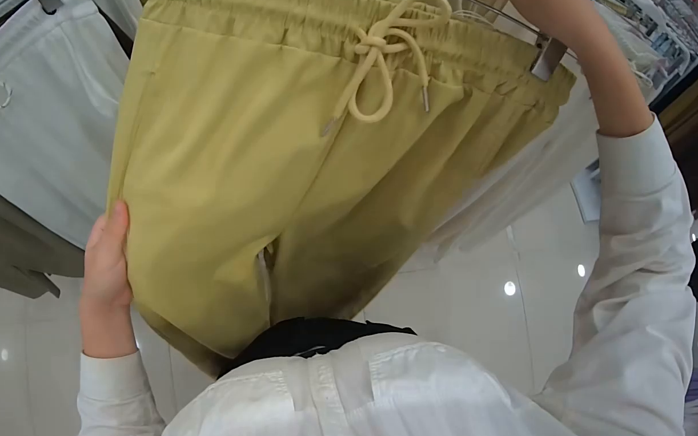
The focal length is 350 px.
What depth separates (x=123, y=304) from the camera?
0.905ft

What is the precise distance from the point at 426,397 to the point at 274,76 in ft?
0.762

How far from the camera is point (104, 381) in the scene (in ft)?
0.826

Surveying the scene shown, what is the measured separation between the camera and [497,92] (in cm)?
26.1

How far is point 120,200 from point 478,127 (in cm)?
30.2

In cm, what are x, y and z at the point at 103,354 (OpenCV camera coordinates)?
(-23.1, 12.8, 25.7)

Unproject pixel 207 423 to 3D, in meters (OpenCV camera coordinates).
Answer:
(-0.090, 0.139, 0.193)

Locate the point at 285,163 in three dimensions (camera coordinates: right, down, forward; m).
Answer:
(-0.047, -0.042, 0.264)

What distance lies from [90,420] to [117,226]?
0.699 feet

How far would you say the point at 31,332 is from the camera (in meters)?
1.081

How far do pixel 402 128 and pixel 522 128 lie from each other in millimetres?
117

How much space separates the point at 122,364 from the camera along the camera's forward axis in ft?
0.888

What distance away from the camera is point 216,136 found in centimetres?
22.5

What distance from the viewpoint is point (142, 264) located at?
0.248 metres

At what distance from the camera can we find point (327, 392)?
0.233 metres

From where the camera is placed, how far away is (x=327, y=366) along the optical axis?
0.867ft
